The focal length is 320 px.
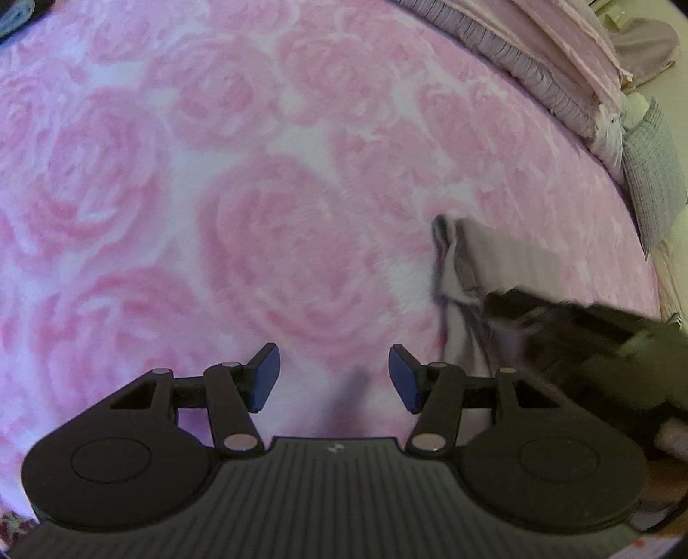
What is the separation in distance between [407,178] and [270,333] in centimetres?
17.1

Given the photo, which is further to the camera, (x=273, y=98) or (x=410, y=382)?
(x=273, y=98)

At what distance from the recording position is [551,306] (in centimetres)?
15.8

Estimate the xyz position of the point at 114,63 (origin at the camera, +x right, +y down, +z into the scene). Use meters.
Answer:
(-0.177, -0.165, 0.173)

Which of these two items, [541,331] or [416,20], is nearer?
[541,331]

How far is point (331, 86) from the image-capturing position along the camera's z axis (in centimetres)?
25.6

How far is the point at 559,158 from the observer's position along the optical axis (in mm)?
473

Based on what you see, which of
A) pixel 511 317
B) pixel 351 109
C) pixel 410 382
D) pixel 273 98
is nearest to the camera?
pixel 410 382

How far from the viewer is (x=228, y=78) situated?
0.702 feet

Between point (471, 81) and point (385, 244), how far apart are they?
35.5 centimetres

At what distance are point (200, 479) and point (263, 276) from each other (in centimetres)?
13.7

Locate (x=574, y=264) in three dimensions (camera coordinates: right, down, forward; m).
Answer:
(0.352, -0.007, 0.377)

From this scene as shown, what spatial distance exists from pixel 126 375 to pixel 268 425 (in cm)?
7.7

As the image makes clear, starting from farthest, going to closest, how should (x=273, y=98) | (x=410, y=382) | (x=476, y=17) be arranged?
(x=476, y=17) → (x=273, y=98) → (x=410, y=382)

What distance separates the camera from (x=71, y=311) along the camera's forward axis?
123 mm

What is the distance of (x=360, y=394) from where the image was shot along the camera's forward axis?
7.01 inches

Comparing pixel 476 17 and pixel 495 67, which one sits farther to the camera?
pixel 495 67

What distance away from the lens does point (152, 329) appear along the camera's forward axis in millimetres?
142

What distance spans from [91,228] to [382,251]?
0.607 ft

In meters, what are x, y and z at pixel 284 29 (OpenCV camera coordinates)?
(-0.050, -0.245, 0.260)

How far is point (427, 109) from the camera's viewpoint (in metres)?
0.310

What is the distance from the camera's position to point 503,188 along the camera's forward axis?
33.1 centimetres

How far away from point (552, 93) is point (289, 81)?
0.571 meters
